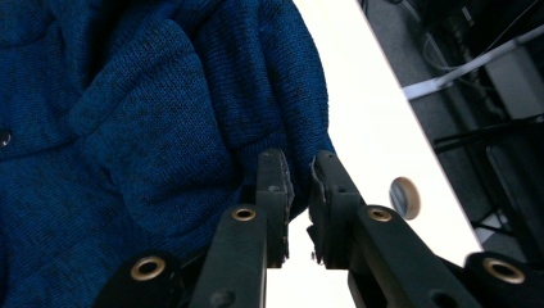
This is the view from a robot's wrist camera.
<question>Find the depth of the small disc near (x=404, y=196).
A) 65.4 centimeters
B) 32.7 centimeters
C) 16.4 centimeters
D) 8.2 centimeters</question>
<answer>B</answer>
<question>How big is the depth gap between the spot at pixel (x=416, y=100) and the spot at pixel (x=385, y=116)?
A) 54.1 centimeters
B) 212.4 centimeters
C) 107.2 centimeters</question>
<answer>C</answer>
<question>Let me know the depth of the spot at pixel (x=526, y=77).
A) 118.9 centimeters
B) 190.6 centimeters</question>
<answer>A</answer>
<question>From the camera, how far is the spot at pixel (x=511, y=144)?
A) 119.6 centimeters
B) 84.8 centimeters
C) 60.1 centimeters
D) 42.6 centimeters</question>
<answer>B</answer>
<question>Tell me how far into the scene the spot at pixel (x=144, y=89) sits, measured from the camera.
A) 24.1 centimeters
B) 12.0 centimeters
C) 5.9 centimeters</question>
<answer>B</answer>
<question>From the camera, how far is the spot at pixel (x=312, y=87)?
A) 18.6 centimeters
B) 29.1 centimeters
C) 11.8 centimeters</question>
<answer>C</answer>
<question>Say the depth of the spot at pixel (x=470, y=176).
A) 144.5 centimeters
B) 74.8 centimeters</question>
<answer>A</answer>
